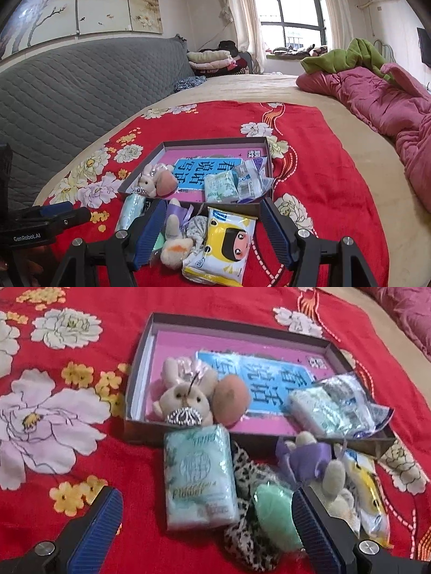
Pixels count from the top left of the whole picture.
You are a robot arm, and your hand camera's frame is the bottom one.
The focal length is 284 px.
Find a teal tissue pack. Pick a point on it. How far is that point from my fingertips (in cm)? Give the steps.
Where the fingertips would meet: at (209, 489), depth: about 13.1 cm
Teal tissue pack: at (198, 479), depth: about 20.7 cm
Forward = object depth - fingertip depth = 20.7 - 13.1 = 7.6 cm
Right of the fingertips: about -0.8 cm
Down from the fingertips: about 1.2 cm
Straight-line distance = sqrt(forward^2 + right^2 + down^2) = sqrt(7.6^2 + (-0.8)^2 + 1.2^2) = 7.7 cm
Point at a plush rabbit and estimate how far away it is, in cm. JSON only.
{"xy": [184, 401], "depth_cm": 25.7}
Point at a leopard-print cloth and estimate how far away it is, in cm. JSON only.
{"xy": [247, 542], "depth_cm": 19.9}
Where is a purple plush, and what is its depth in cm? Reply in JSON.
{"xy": [306, 460], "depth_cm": 22.8}
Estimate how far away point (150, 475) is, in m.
0.23
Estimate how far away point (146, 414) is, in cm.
27.9
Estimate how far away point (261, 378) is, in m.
0.37
